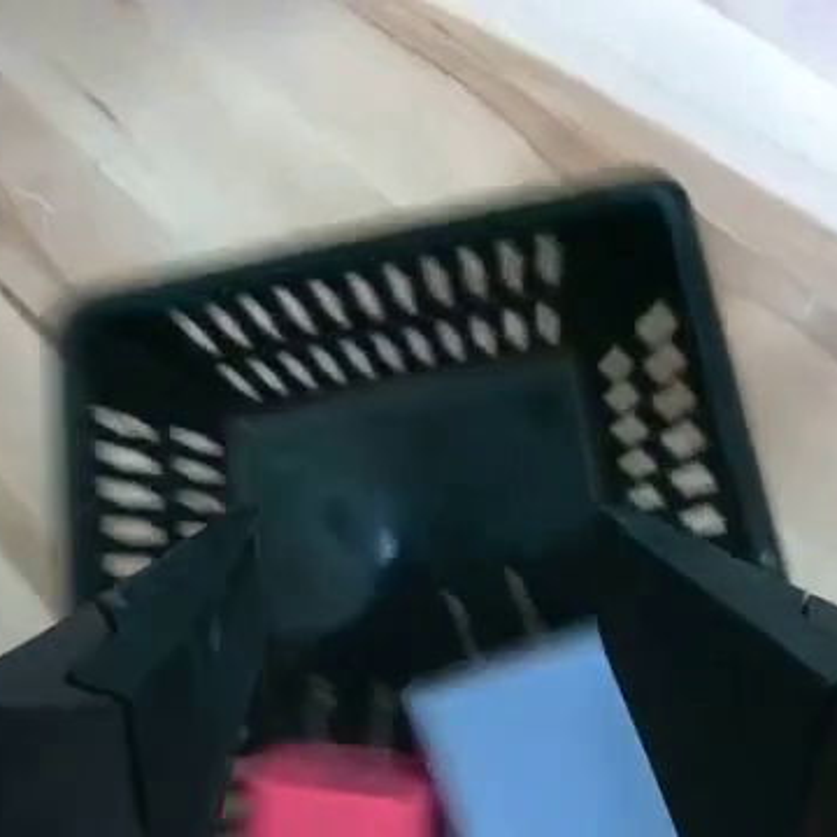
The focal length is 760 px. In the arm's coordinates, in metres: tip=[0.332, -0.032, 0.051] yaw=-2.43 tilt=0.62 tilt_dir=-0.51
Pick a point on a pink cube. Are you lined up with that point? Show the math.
Pink cube: at (317, 800)
Going straight down, the gripper lands at: (482, 553)
Offset right in the picture ≈ -0.027 m
Offset up in the picture ≈ -0.043 m
Picture right, in the arm's axes = (cos(yaw), sin(yaw)) = (cos(-2.43), sin(-2.43)) = (-0.757, -0.653)
Picture up, in the arm's axes = (-sin(yaw), cos(yaw)) = (0.653, -0.757)
Move = offset right * picture right + offset up * picture up = -0.027 * (-0.757, -0.653) + (-0.043) * (0.653, -0.757) = (-0.008, 0.050) m
Goal = tip + move = (0.332, -0.032) + (-0.008, 0.050) = (0.324, 0.018) m
Length of the move = sqrt((-0.008)^2 + 0.050^2) = 0.051 m
Lined up (within 0.02 m)? 0.051 >= 0.02, so no
